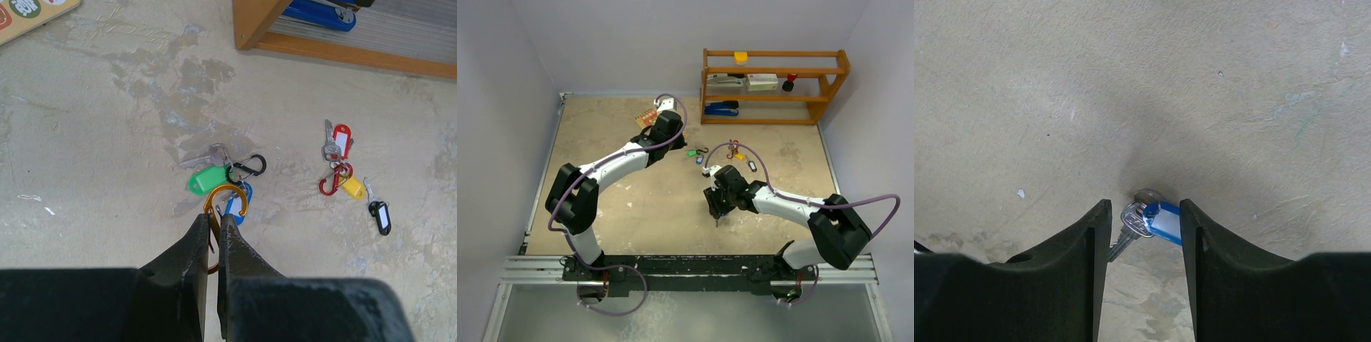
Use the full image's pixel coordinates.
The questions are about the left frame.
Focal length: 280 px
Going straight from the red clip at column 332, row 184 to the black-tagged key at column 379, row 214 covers 8.0 cm.
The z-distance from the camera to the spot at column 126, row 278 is 3.3 cm.
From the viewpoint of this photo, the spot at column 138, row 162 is 26.6 cm away.
